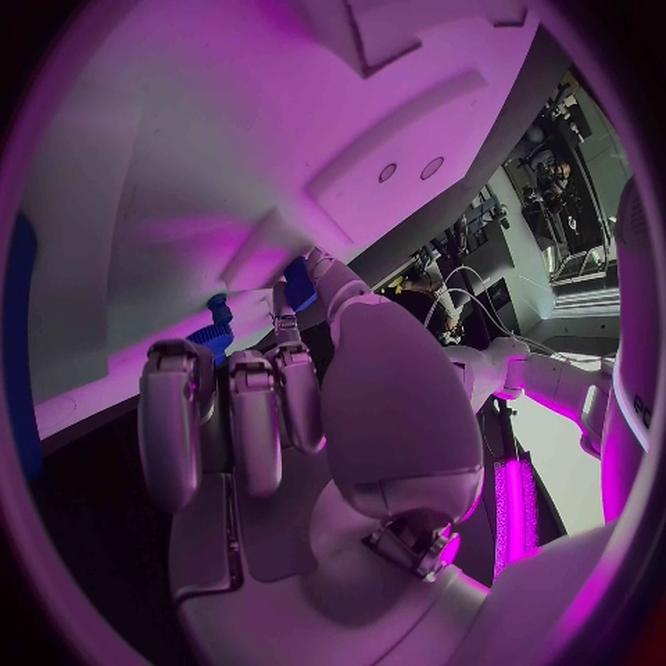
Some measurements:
How far is pixel [455, 167] away from pixel [366, 224]?
A) 108.8 centimeters
B) 49.6 centimeters
C) 10.3 centimeters
D) 22.6 centimeters
Answer:
C)
Is pixel [310, 178] located more distant from the camera compared to pixel [444, 185]?
A) Yes
B) No
Answer:
B)
closer to camera: pixel [249, 222] or pixel [455, 167]?
A) pixel [249, 222]
B) pixel [455, 167]
Answer:
A)
depth check: pixel [416, 138] vs pixel [317, 215], which is farther
A) pixel [317, 215]
B) pixel [416, 138]
Answer:
A)
Estimate the camera's range to pixel [366, 224].
A) 29.7 centimeters
B) 14.2 centimeters
Answer:
B)
